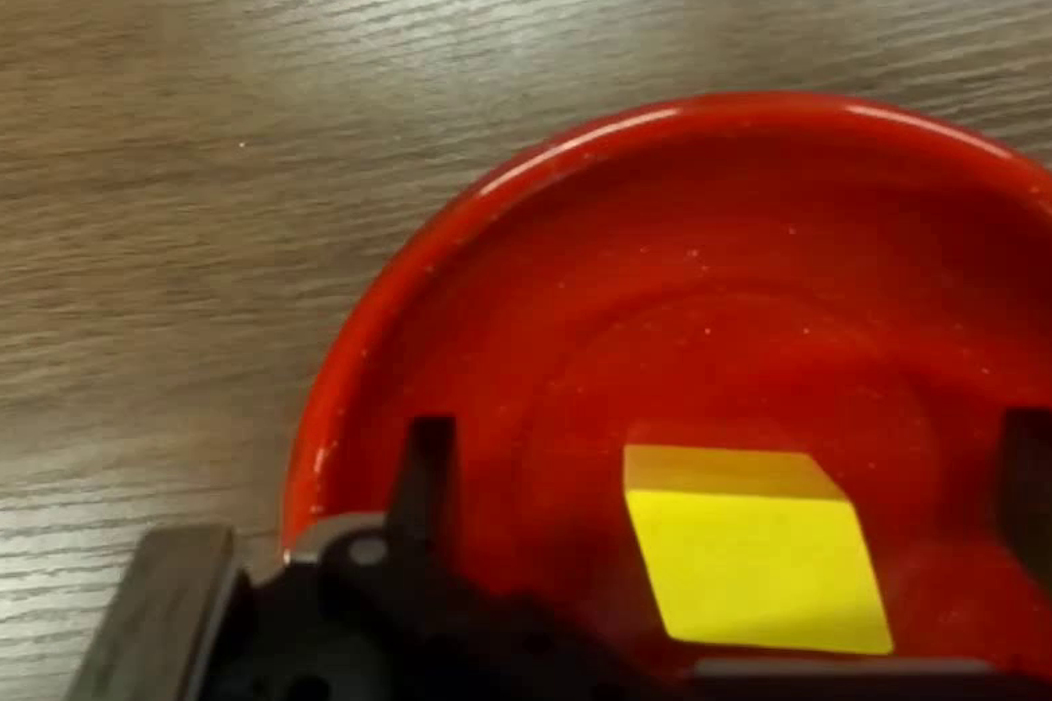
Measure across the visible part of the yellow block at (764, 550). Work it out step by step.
Real size ≈ 3.9 cm
Opposite edges: (638, 544), (867, 555)
Apparent size = √((867 - 638)² + (555 - 544)²) = 229 px
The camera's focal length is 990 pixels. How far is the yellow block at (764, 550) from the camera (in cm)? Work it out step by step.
Distance from the camera = focal length · real size / apparent size = 990 · 3.9 / 229 = 16.9 cm
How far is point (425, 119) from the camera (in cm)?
21.5
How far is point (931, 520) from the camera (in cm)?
20.7
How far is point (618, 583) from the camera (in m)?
0.218
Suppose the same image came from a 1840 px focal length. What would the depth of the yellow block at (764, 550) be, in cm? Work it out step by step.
Distance from the camera = focal length · real size / apparent size = 1840 · 3.9 / 229 = 31.3 cm
